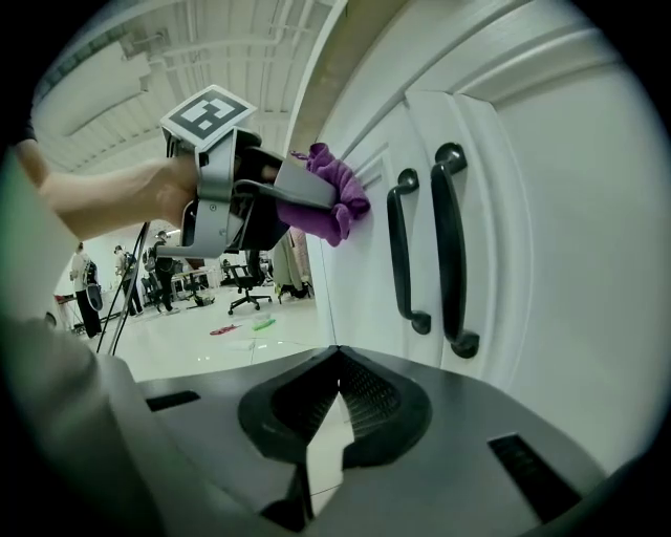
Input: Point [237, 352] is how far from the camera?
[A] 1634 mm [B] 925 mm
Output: B
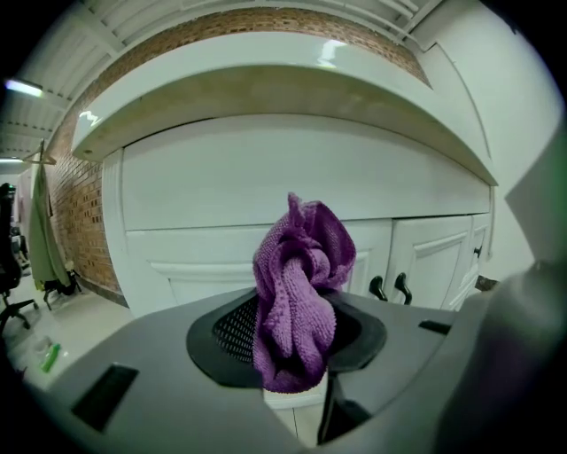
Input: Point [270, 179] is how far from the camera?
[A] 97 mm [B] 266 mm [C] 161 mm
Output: A
